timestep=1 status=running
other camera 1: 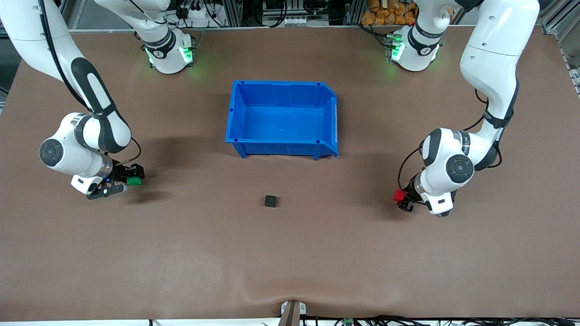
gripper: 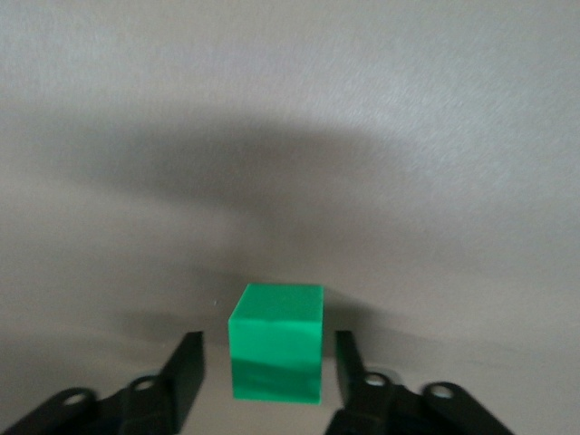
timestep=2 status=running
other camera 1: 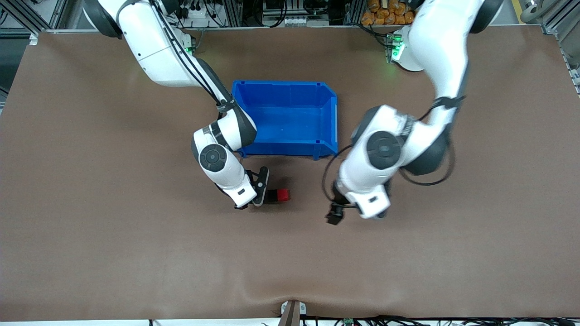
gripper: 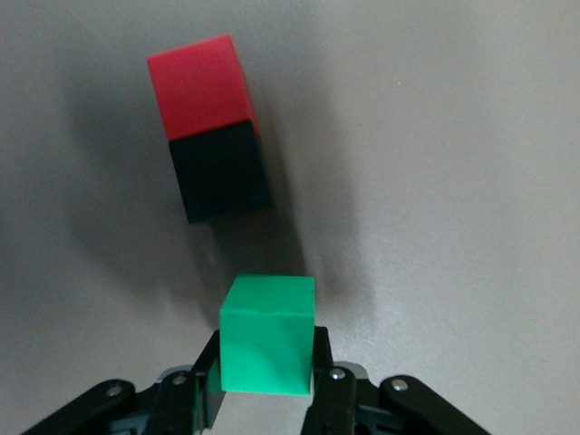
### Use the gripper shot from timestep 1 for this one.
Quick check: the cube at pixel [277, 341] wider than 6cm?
no

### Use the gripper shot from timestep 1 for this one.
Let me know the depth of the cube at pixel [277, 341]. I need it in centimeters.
about 12.6cm

